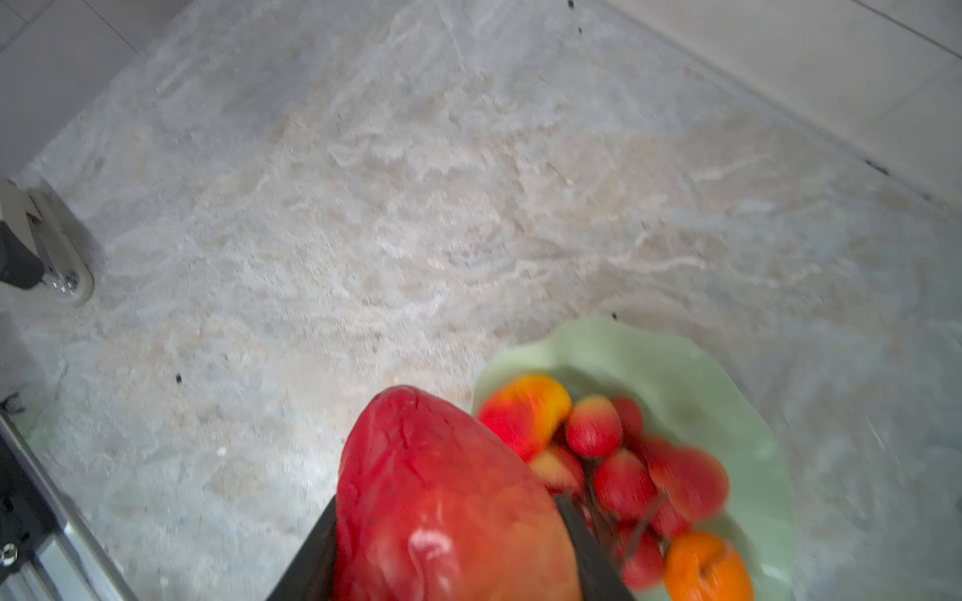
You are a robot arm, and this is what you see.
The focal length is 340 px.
Vertical direction in the photo, the fruit bowl at pixel (x=603, y=357) to the small orange at pixel (x=706, y=574): down.
The translation of the fruit bowl at pixel (x=603, y=357) that puts it where the red fruit at pixel (x=592, y=430) is, in camera coordinates, is 2.1 centimetres to the left, 4.2 centimetres down and 3.4 centimetres back.
For horizontal centring in the image, the small orange at pixel (x=706, y=574) has to move to the left.
